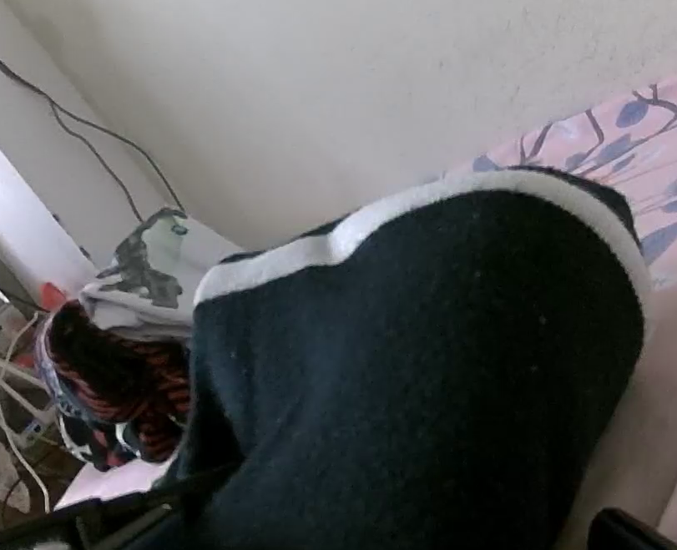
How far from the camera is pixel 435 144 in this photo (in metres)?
0.579

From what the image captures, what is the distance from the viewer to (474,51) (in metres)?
0.491

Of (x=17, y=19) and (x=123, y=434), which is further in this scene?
(x=17, y=19)

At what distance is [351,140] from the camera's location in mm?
637

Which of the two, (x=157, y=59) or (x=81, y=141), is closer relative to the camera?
(x=157, y=59)

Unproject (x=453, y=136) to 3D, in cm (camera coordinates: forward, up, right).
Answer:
(56.1, 12.9, 10.3)

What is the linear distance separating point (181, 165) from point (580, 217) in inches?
29.97

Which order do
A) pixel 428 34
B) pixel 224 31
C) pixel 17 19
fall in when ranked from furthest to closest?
pixel 17 19 > pixel 224 31 > pixel 428 34

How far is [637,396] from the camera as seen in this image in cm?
18.2

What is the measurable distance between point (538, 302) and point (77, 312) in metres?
0.378

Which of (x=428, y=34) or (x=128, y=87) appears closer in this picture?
(x=428, y=34)

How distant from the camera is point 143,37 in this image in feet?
2.320

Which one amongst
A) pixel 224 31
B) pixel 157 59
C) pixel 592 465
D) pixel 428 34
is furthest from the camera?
pixel 157 59

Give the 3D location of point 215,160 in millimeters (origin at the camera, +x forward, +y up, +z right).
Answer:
(785, 148, -157)

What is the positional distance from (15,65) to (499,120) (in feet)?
2.303

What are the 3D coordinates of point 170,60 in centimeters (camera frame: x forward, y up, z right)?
(70.7, 26.2, -20.3)

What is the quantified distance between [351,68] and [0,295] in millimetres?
896

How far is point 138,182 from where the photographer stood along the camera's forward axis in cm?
87.6

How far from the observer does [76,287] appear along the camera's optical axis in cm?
92.7

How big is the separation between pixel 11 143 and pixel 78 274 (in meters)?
0.224

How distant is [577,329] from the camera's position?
127 mm

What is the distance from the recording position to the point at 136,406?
1.469 ft

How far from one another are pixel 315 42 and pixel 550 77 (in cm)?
23.1
